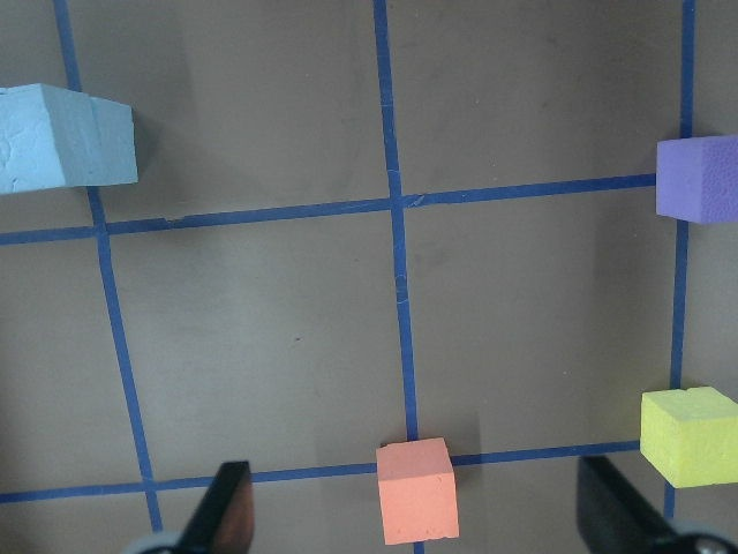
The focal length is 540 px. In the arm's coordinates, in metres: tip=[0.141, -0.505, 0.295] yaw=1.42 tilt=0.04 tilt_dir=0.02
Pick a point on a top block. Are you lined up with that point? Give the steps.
Top block: pixel (698, 167)
Where the gripper would land: (383, 292)
Gap right in the picture ≈ 0.222 m
Gap up in the picture ≈ 0.094 m
Picture right, in the arm's axes = (cos(yaw), sin(yaw)) = (cos(1.42), sin(1.42)) = (0.150, 0.989)
Picture up, in the arm's axes = (-sin(yaw), cos(yaw)) = (-0.989, 0.150)
Move = gap right × picture right + gap up × picture up = 0.222 × (0.150, 0.989) + 0.094 × (-0.989, 0.150) = (-0.060, 0.234) m
Goal = tip + move = (0.141, -0.505) + (-0.060, 0.234) = (0.081, -0.271) m
Length of the move = √((-0.060)² + 0.234²) = 0.242 m
Lined up (within 0.02 m)? 0.242 ≥ 0.02, so no
